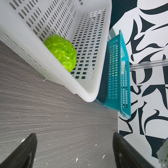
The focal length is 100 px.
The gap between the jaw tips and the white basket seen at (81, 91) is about 2 inches.
